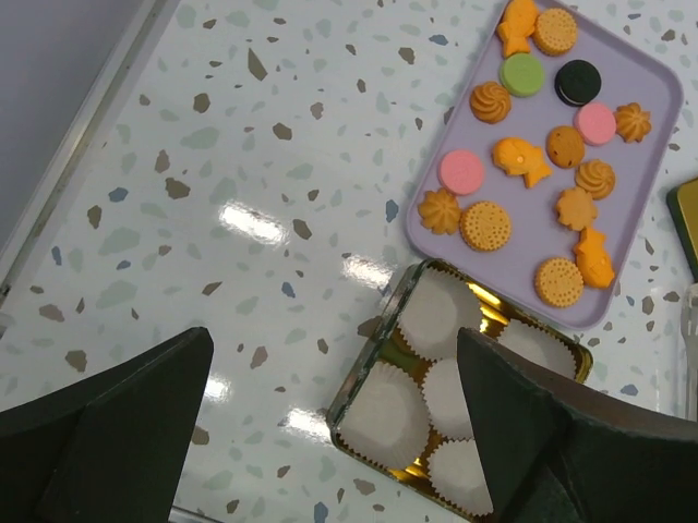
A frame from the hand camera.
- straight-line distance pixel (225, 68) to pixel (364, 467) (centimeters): 38.0
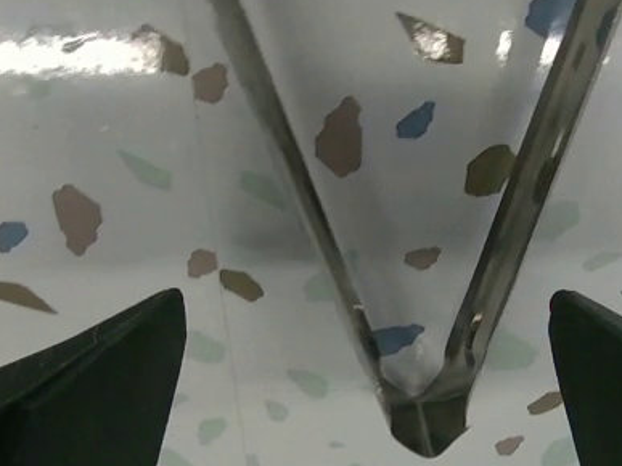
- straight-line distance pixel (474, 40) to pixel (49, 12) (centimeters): 9.5
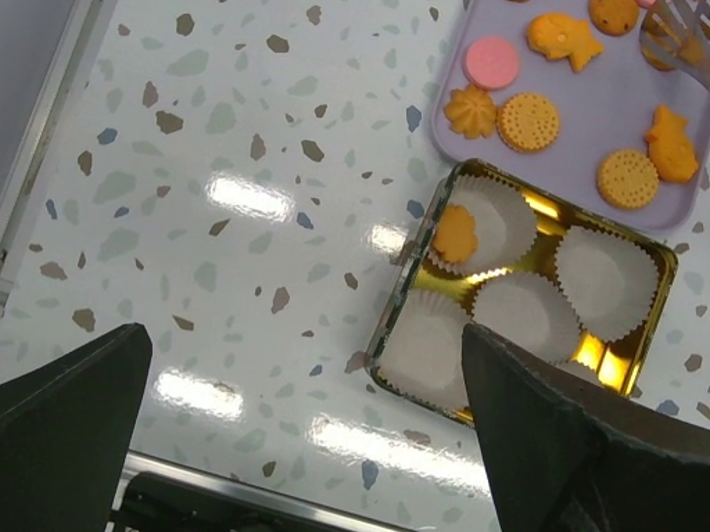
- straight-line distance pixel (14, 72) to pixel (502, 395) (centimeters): 44.0
